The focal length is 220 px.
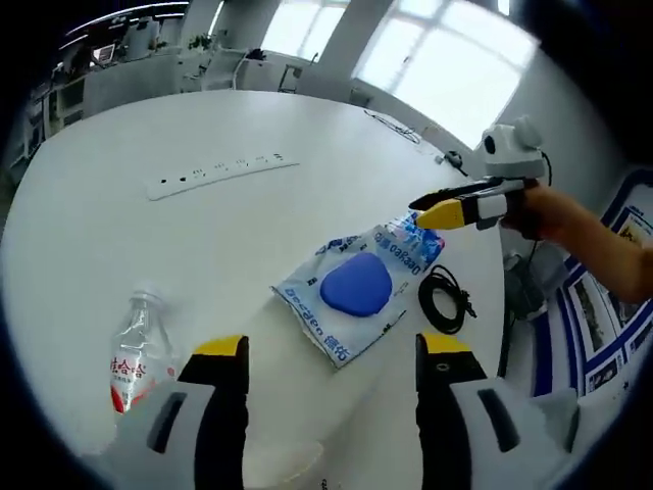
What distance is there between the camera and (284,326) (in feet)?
0.654

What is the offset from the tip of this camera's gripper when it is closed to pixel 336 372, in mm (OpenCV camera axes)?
(6, 78, 63)

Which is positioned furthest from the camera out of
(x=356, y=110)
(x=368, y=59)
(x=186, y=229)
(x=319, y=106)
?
(x=368, y=59)

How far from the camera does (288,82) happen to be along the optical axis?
2371 mm

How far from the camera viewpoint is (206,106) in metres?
0.467

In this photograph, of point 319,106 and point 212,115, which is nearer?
point 212,115

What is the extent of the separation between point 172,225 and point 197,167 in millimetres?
131

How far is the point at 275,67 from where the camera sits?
2335 mm

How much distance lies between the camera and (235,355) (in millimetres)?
83

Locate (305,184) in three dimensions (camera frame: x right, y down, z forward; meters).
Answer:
(-0.049, -0.105, 0.373)

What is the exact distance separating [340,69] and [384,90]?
0.700 metres

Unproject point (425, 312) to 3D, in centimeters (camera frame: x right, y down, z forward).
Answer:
(13.6, 10.2, 28.2)

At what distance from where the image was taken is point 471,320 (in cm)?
31.7

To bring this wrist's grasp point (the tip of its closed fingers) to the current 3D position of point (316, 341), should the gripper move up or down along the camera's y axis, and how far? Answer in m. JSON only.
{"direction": "down", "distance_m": 0.041}

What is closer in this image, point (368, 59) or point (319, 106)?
point (319, 106)

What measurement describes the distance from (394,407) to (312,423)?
0.093m

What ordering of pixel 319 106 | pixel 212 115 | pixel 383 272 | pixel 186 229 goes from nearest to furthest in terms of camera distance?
pixel 186 229 → pixel 383 272 → pixel 212 115 → pixel 319 106

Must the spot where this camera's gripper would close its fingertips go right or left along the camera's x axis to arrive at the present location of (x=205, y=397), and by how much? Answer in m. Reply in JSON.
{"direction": "left", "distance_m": 0.042}

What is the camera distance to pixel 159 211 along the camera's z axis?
0.212 m

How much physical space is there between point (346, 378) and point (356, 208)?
282 mm

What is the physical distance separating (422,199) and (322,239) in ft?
0.483

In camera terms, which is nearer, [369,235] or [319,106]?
[369,235]

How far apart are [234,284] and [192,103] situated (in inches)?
24.95

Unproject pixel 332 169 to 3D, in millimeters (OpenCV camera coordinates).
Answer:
(-1, -158, 447)

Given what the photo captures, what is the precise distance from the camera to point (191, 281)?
0.604 ft

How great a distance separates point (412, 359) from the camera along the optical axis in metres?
0.225

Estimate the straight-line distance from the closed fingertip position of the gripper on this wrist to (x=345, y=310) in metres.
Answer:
0.108
